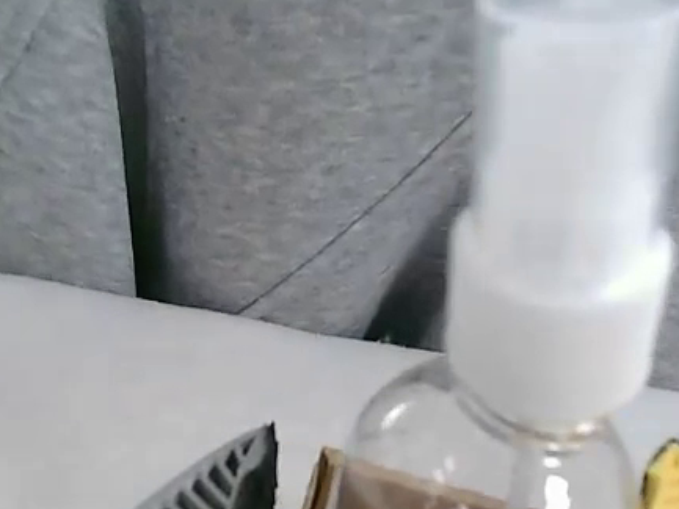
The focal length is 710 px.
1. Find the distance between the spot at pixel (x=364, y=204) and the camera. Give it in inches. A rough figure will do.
10 in, roughly.
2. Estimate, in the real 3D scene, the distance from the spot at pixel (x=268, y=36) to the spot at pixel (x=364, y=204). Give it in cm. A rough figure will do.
Estimated: 6 cm.
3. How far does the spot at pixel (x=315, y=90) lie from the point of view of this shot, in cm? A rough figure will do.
Depth: 22 cm.
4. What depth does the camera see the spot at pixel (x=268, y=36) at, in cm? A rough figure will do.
About 21 cm from the camera.
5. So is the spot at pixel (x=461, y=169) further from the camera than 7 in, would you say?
Yes
